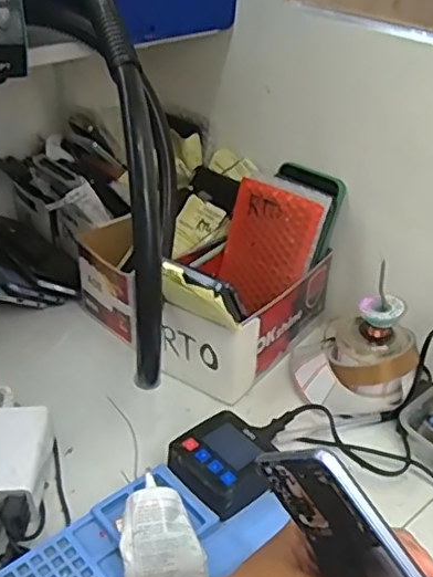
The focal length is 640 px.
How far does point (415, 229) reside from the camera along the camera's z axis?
60.0 cm

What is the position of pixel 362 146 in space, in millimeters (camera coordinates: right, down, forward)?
(139, -134, 609)

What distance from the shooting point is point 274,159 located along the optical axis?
68.7 centimetres

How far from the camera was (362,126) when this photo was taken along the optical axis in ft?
1.98

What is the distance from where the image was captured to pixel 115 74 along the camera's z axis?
0.41 metres

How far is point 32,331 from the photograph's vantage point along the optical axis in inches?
27.79

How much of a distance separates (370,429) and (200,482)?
178mm

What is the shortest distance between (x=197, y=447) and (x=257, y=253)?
207 mm

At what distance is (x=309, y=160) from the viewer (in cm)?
65.7

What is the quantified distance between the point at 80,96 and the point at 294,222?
0.35m

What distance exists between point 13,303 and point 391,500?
1.461 ft

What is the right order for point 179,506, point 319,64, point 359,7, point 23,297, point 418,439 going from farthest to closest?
1. point 23,297
2. point 319,64
3. point 418,439
4. point 179,506
5. point 359,7

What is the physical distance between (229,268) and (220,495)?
0.25m

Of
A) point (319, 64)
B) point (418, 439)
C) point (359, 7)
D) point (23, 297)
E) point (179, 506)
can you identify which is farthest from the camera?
point (23, 297)

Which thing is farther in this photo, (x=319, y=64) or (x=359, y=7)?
(x=319, y=64)

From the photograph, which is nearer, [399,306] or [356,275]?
[399,306]

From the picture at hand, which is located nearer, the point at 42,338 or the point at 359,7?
the point at 359,7

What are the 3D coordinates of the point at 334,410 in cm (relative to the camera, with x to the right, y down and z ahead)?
(10.5, 11.0, 56.7)

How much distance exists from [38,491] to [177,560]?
5.44 inches

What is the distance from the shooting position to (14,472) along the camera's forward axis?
478 mm

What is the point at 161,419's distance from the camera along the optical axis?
587mm

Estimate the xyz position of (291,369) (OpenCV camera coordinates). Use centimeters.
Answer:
(7.4, 8.1, 63.1)

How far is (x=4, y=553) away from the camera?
1.519 ft
